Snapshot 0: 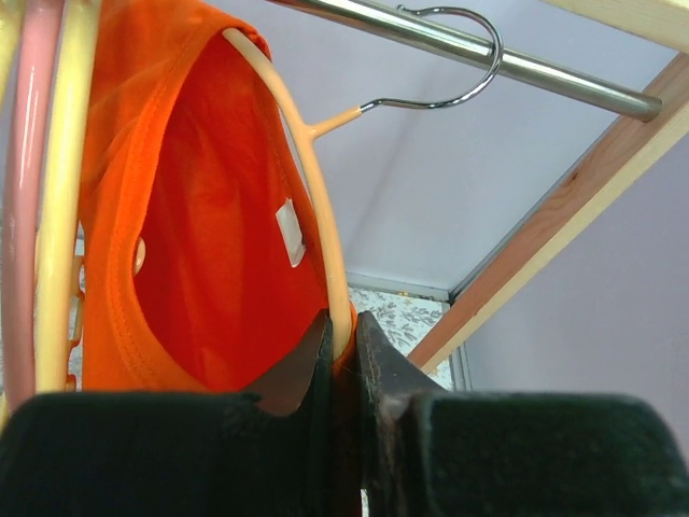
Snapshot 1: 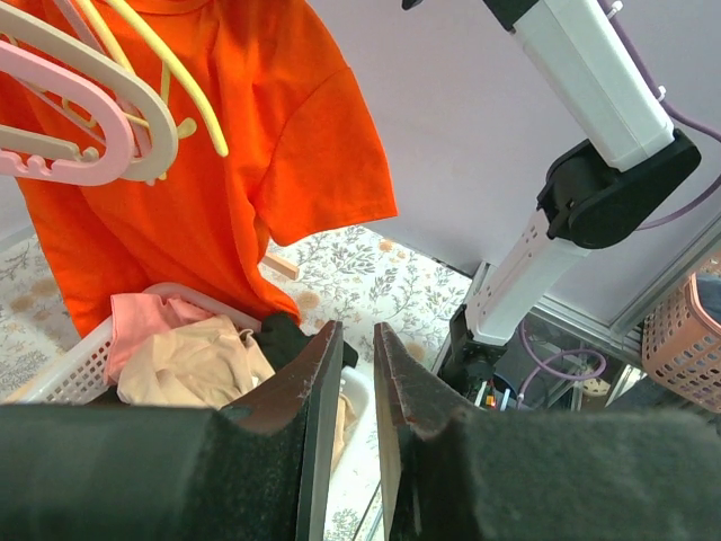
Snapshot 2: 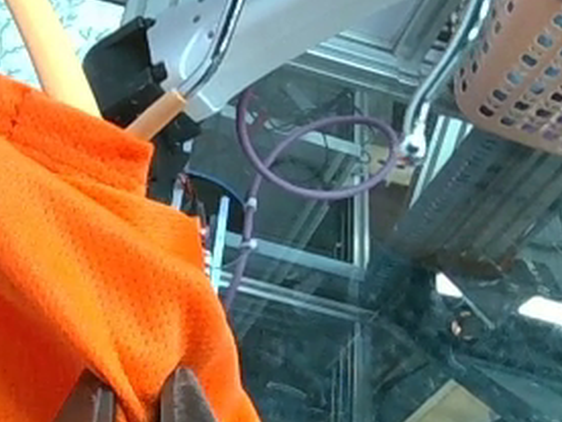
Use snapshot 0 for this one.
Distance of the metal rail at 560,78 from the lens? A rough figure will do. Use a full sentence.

Relative to the camera, the metal rail at 560,78 sits at a depth of 180 mm.

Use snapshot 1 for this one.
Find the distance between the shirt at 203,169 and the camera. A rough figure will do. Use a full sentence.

From the lens, the shirt at 203,169 is about 458 mm away.

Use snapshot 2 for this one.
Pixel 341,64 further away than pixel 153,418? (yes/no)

yes

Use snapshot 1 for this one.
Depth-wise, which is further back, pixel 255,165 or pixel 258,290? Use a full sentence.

Of pixel 255,165 and pixel 258,290, the one sitting further away is pixel 258,290.

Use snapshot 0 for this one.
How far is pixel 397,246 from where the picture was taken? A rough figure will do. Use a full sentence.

From the lens, pixel 397,246 is about 744 mm away.

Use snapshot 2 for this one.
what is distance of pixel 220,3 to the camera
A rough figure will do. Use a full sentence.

Pixel 220,3 is at a depth of 511 mm.

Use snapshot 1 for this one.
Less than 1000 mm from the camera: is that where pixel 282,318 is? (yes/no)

yes

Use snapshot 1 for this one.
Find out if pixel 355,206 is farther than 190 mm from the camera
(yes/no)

yes

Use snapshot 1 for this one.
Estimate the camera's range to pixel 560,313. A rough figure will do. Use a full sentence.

Pixel 560,313 sits 876 mm from the camera.

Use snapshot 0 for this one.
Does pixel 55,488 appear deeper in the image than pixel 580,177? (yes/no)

no

